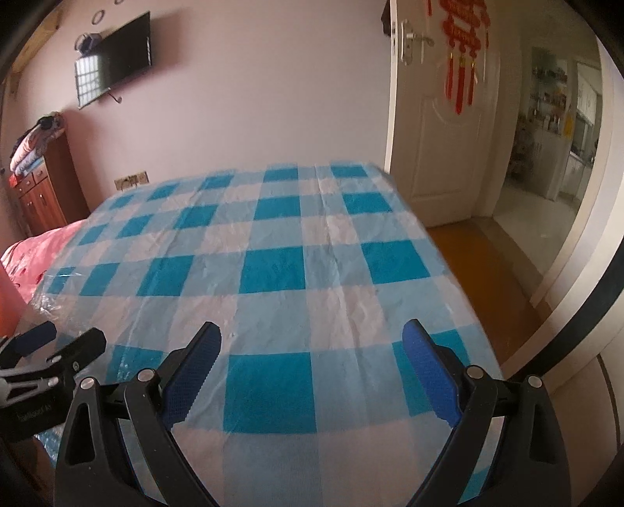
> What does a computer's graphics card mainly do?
It processes and produces the images shown on the screen.
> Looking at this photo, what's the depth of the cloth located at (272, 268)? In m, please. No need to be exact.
0.22
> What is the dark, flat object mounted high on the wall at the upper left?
It is a flat-screen television.
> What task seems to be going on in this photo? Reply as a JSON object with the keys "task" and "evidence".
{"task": "unclear", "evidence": "The grippers are over a checked sheet and no object is being handled."}
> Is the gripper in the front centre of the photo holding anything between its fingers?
No, its two fingers are open with nothing held between them.
